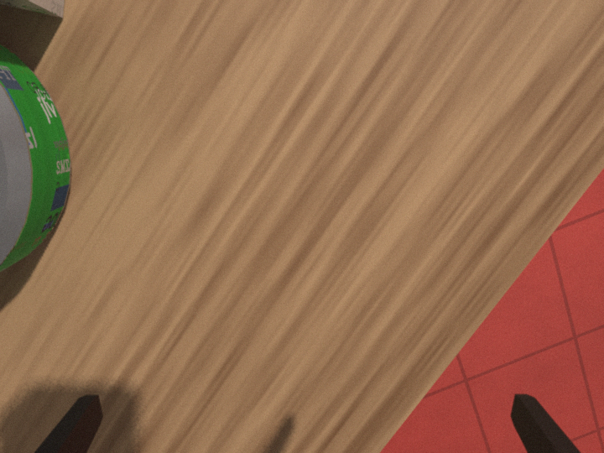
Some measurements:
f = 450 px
Is it more than 10 cm from the camera to the spot at pixel (534, 44)?
yes
Is it more than 7.1 cm from the camera to the spot at pixel (86, 177)?
yes
Is it more than 9.3 cm from the camera to the spot at pixel (477, 382)?
yes
Is it more than 40 cm from the camera to the spot at pixel (416, 193)?
no
Is it more than 10 cm from the camera to the spot at pixel (576, 445)?
yes
